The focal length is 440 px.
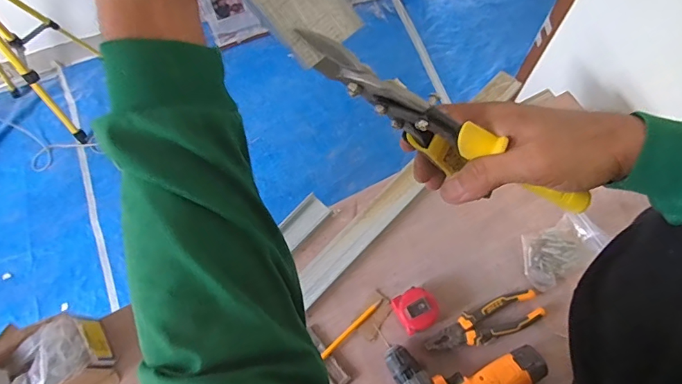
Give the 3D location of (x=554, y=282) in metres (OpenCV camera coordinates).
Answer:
(0.345, 0.146, 0.707)

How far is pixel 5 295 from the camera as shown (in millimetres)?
1385

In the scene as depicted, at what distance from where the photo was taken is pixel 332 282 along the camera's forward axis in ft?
2.404

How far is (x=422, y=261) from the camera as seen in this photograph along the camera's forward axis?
0.740 m

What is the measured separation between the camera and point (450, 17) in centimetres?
184.4

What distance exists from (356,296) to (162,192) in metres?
0.523

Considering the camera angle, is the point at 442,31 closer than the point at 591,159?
No

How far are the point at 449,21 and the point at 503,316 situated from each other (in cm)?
146.7

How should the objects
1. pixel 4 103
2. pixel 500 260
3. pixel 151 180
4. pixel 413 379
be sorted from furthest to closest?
pixel 4 103 → pixel 500 260 → pixel 413 379 → pixel 151 180

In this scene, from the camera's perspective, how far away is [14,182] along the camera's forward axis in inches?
59.30

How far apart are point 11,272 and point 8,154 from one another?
430mm

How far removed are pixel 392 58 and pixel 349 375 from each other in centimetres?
139.6

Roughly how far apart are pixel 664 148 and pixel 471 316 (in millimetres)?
455

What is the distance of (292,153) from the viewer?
5.303ft

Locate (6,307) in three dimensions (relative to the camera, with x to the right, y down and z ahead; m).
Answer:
(-1.041, 0.361, 1.363)

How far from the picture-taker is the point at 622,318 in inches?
14.82

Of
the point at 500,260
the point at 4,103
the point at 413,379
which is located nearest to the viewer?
the point at 413,379

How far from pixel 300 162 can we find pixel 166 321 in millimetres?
1379

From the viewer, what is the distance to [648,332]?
366 millimetres

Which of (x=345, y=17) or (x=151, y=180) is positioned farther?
(x=345, y=17)

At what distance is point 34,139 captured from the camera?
158.1 centimetres

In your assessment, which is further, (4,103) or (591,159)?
(4,103)

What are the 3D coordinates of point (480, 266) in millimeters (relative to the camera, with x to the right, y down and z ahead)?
(235, 125, 737)
